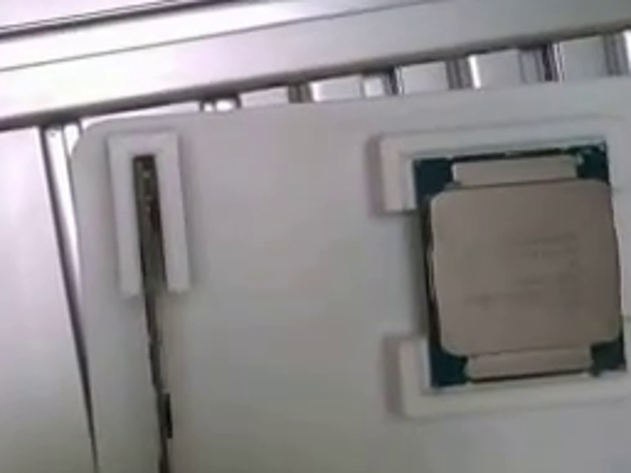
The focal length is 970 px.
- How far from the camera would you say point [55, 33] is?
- 230 millimetres
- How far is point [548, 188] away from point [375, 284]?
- 44 millimetres
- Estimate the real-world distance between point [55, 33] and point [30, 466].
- 106 millimetres
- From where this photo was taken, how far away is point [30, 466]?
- 231 millimetres
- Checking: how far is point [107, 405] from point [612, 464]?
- 121 millimetres
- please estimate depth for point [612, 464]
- 251 millimetres
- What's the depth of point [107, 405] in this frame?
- 229 millimetres
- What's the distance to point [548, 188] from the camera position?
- 232 millimetres
